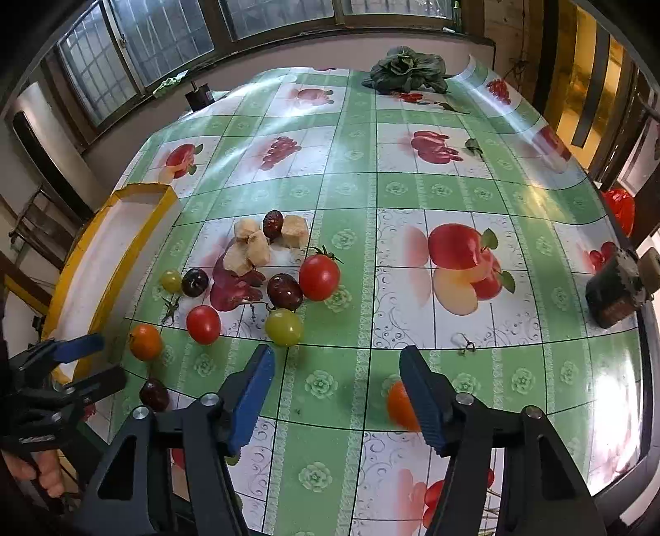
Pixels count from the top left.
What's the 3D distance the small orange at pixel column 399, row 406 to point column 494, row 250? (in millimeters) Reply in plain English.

Best guess: 162 mm.

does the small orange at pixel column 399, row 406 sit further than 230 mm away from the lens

No.

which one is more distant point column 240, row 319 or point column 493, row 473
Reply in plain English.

The more distant is point column 240, row 319.

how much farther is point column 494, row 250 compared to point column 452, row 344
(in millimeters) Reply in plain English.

30 mm behind.

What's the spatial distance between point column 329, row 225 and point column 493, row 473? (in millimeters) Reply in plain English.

Looks like 253 mm.

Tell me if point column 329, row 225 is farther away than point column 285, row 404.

Yes.

